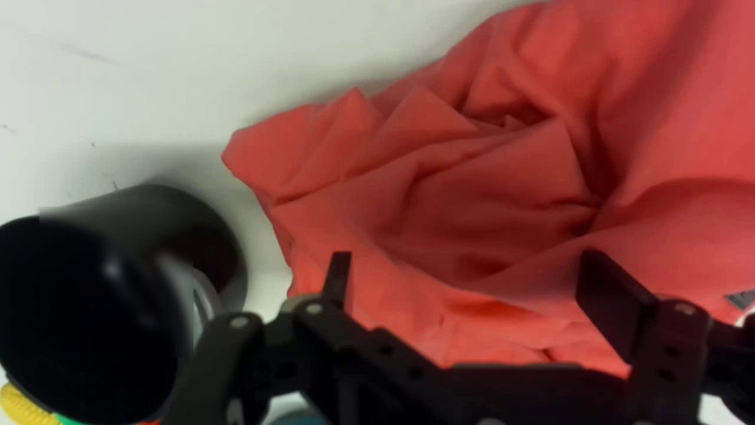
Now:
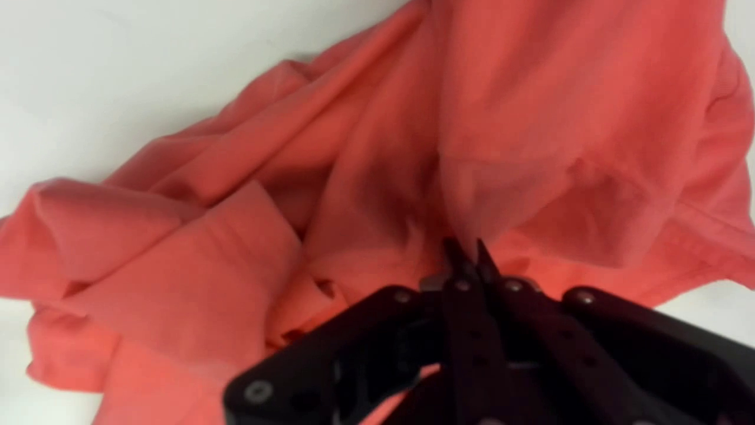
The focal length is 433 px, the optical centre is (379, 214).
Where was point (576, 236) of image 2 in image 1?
out of view
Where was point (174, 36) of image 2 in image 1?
out of view
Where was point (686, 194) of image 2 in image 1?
out of view
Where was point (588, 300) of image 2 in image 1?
on the gripper
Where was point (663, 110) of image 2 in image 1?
out of view
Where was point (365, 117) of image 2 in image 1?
out of view
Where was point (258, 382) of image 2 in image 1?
on the gripper
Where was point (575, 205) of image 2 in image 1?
out of view
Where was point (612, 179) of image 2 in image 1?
out of view
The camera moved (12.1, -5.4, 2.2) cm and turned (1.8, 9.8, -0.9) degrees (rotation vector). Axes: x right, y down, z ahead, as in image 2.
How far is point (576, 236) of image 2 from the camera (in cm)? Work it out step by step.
Same point in image 1: out of view, so can't triangulate
Depth by eye ≈ 19.2 cm
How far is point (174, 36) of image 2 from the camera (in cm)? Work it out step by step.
Same point in image 1: out of view, so can't triangulate
Depth by eye ≈ 19.7 cm
